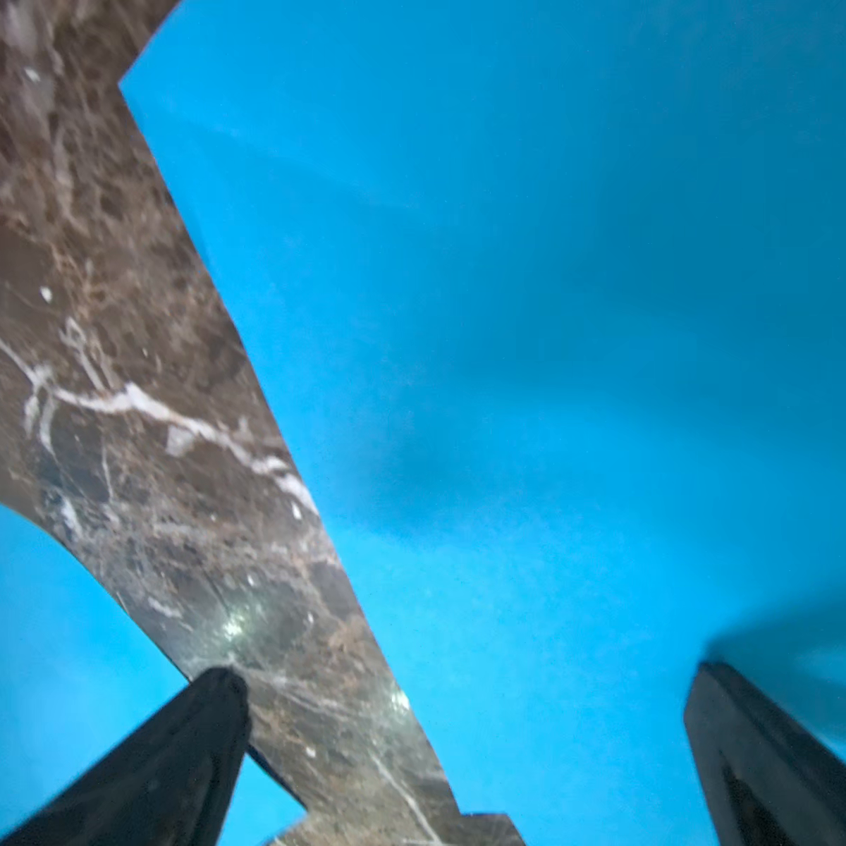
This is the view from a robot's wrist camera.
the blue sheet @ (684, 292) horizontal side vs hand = Right
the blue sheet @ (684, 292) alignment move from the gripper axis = Right by 33 mm; up by 72 mm
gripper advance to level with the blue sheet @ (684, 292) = 1 centimetre
